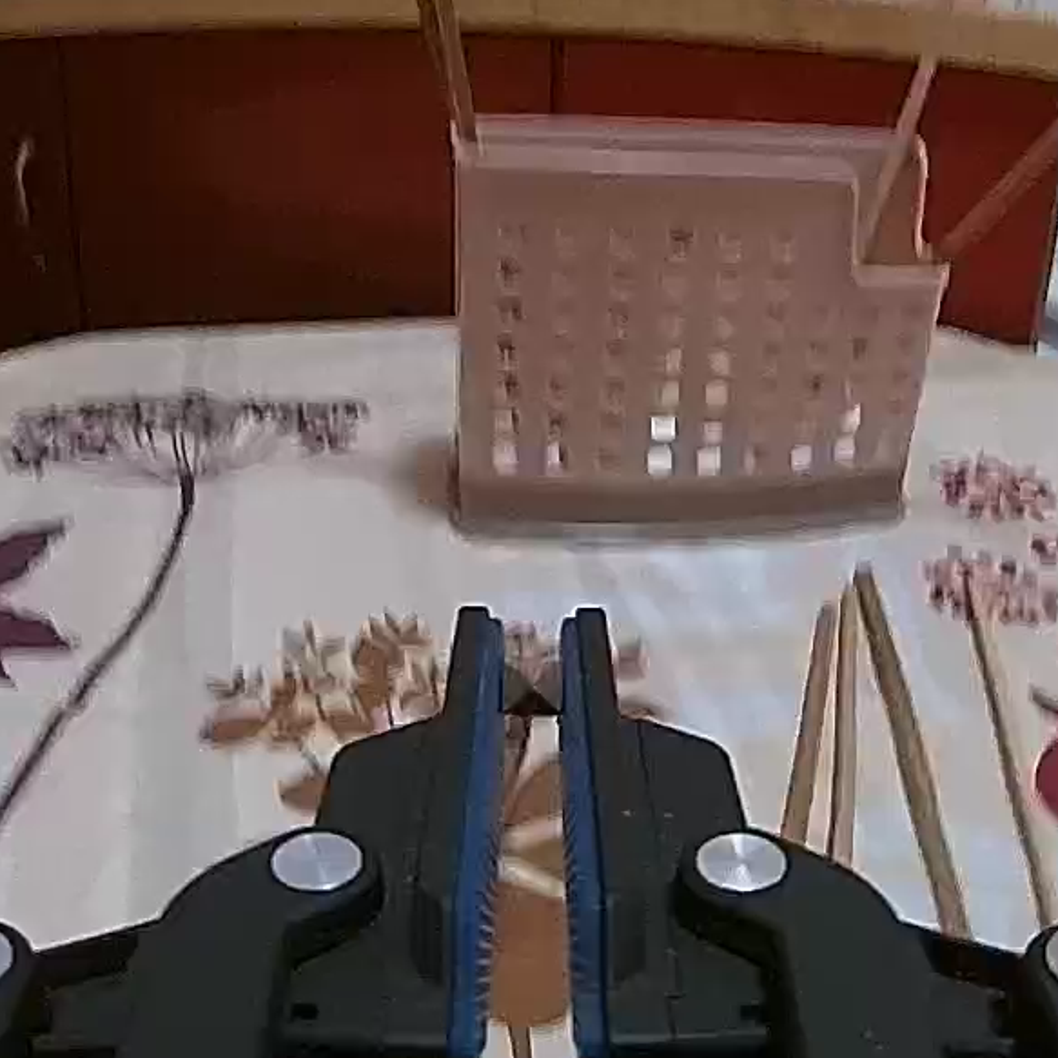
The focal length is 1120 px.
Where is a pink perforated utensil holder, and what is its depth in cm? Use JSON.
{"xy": [690, 349], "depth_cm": 39.3}
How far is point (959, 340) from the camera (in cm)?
67.1
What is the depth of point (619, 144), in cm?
42.0
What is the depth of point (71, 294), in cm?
82.2
